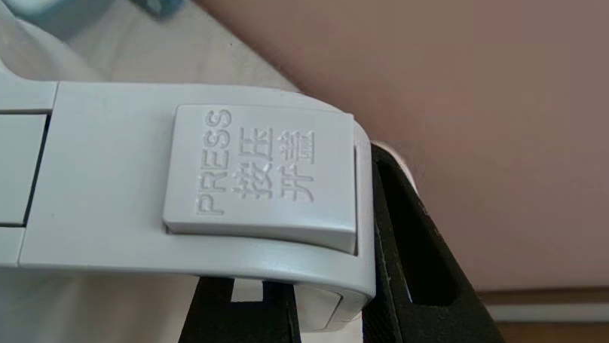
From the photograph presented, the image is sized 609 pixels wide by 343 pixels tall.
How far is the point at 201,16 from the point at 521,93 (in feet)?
0.980

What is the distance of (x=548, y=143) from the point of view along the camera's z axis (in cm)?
48.5

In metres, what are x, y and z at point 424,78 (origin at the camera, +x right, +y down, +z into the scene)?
(0.112, -0.087, 0.459)

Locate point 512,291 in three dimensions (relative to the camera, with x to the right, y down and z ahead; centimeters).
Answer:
(31.5, 18.2, 74.8)

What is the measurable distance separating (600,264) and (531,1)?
1.355 feet

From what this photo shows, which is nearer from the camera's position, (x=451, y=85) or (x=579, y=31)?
(x=579, y=31)

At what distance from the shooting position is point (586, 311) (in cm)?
68.5

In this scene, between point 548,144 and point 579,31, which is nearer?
point 579,31

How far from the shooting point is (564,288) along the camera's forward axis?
702 mm

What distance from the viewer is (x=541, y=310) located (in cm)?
72.2

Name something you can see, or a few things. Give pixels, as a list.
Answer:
- PRESS button (261, 175)

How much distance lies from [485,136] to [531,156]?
54 millimetres

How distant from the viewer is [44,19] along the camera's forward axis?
276 mm

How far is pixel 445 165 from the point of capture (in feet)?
1.823

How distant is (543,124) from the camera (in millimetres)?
465

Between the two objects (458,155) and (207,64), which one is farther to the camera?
(458,155)

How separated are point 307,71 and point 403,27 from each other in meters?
0.111

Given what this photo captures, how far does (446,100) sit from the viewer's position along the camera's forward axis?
47.5cm
